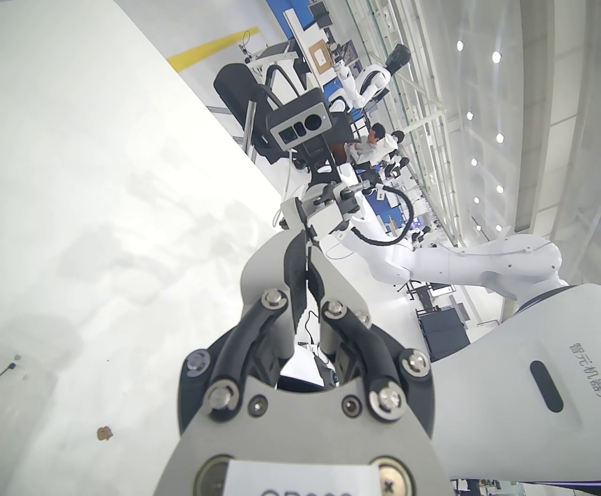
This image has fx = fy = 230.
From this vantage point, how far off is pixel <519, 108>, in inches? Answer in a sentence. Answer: The camera is separated from pixel <519, 108> by 138in.
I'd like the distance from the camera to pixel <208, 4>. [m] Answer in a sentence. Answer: In camera coordinates, pixel <208, 4> has a depth of 2.28m.
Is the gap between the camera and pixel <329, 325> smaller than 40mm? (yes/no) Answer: No.
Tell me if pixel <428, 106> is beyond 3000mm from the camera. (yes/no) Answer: Yes.
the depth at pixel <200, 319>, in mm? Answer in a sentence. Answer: The camera sees pixel <200, 319> at a depth of 307mm.
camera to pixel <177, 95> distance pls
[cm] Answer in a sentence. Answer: Pixel <177, 95> appears at a camera distance of 42cm.
